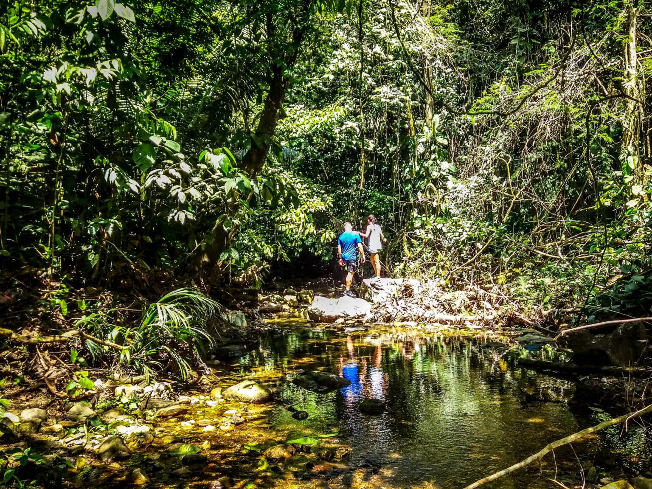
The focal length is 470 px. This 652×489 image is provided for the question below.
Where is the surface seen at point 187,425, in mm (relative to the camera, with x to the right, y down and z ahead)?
(-921, 1219, 3261)

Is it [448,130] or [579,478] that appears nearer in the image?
[579,478]

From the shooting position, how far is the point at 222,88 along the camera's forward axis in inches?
188

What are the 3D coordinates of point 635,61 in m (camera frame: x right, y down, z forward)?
(3.88, -2.30, 5.70)

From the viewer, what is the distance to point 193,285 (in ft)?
18.9

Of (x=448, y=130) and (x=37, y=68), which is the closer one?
(x=37, y=68)

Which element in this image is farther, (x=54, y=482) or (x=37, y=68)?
(x=37, y=68)

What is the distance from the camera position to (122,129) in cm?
353

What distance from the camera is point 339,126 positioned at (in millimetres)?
10419

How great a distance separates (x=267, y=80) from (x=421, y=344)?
366 cm

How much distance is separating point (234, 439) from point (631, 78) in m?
5.99

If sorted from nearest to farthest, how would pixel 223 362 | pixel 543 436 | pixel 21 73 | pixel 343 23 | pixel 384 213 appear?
pixel 543 436 → pixel 21 73 → pixel 223 362 → pixel 343 23 → pixel 384 213

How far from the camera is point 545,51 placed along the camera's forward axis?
843 cm

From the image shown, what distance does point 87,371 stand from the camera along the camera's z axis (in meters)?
3.77

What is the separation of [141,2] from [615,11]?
6.84m

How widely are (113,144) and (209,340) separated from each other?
2.09 meters

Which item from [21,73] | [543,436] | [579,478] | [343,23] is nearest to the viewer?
[579,478]

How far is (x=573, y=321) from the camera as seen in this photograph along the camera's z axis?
4718 mm

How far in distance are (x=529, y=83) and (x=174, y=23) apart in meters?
4.29

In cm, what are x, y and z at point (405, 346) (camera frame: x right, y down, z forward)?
(100, 128, 592)

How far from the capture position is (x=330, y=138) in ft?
35.8

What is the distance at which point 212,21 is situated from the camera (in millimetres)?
5666

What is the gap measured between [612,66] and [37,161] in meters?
6.36
